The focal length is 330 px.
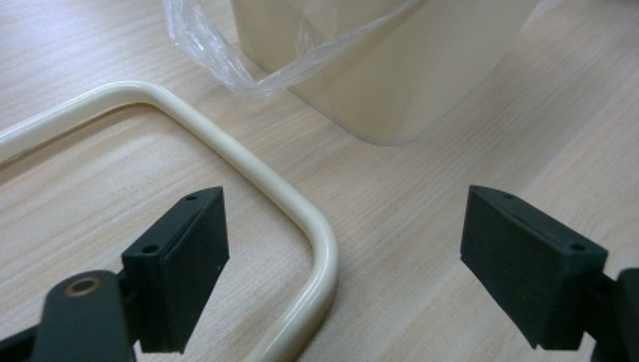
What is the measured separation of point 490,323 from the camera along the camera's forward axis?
128mm

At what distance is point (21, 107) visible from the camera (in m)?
0.179

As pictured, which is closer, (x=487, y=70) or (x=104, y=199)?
(x=104, y=199)

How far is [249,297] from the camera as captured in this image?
5.09 inches

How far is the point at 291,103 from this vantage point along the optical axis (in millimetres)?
191

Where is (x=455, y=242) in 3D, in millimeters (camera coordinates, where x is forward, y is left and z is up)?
(147, -61, -27)

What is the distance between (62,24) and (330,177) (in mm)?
220

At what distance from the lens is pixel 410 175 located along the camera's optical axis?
0.545ft

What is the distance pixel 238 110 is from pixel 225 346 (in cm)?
12.1

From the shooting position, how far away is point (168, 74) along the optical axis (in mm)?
200

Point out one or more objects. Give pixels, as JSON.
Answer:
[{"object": "smooth cream plastic rectangular ring", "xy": [312, 227]}]

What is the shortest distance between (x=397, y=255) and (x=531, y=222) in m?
0.074

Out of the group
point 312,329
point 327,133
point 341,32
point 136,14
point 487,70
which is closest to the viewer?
point 312,329

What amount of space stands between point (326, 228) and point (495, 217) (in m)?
0.067

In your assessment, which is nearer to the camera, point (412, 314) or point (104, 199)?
point (412, 314)

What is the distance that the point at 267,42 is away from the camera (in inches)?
7.63

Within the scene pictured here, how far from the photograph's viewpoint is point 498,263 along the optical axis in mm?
81

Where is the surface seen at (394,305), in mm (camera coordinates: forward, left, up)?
(130, -30, -50)
